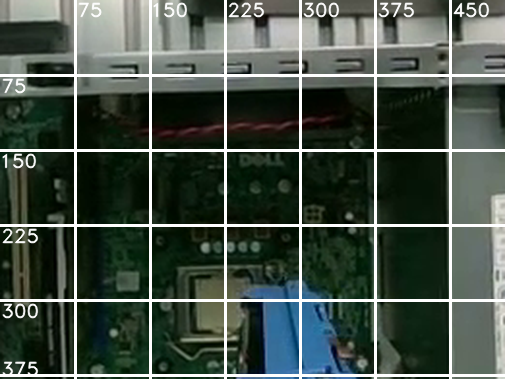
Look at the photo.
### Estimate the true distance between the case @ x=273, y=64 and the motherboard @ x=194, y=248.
183 mm.

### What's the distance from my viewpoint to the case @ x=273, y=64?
297 mm.

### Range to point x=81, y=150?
450 mm.

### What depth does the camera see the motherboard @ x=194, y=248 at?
454 mm.

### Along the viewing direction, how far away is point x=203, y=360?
458 mm.

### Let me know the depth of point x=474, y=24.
469 mm.

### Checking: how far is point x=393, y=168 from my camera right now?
428 mm.

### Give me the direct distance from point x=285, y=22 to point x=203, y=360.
209 mm.

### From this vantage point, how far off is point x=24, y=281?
441 mm.

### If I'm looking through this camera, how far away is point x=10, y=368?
455 mm.

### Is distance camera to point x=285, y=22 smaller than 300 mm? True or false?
False.

